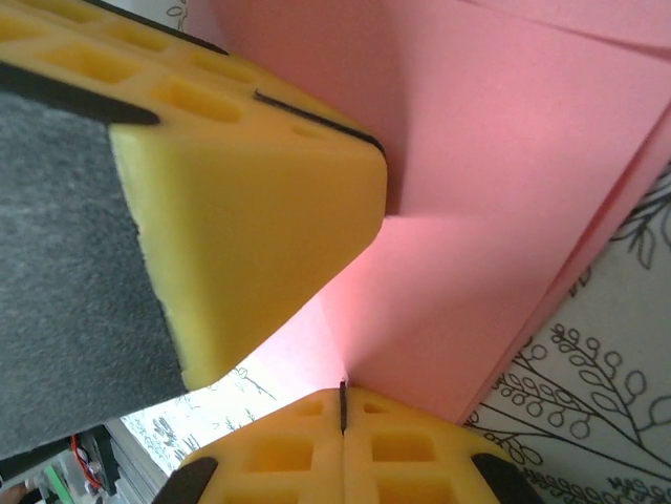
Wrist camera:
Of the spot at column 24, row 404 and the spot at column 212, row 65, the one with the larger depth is the spot at column 212, row 65.
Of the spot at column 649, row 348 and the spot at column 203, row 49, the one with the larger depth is the spot at column 203, row 49.
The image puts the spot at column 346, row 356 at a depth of 9.1 centimetres.
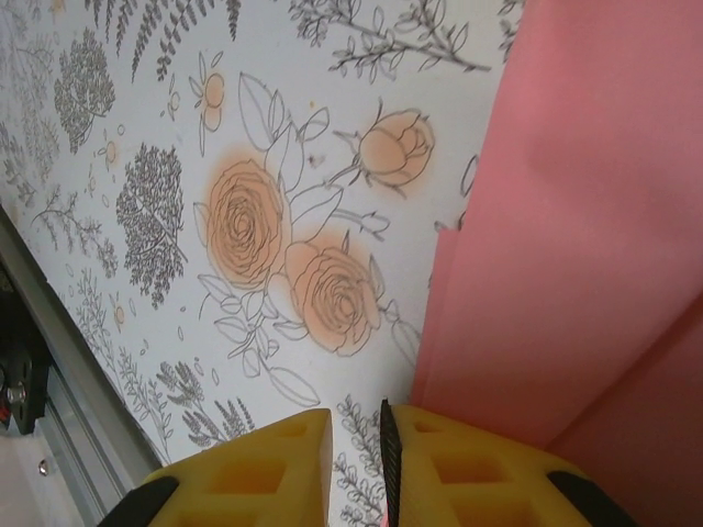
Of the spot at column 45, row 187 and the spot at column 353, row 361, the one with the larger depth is the spot at column 45, row 187.
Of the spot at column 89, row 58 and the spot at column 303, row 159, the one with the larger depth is the spot at column 89, row 58.
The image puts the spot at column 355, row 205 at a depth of 10.2 centimetres.
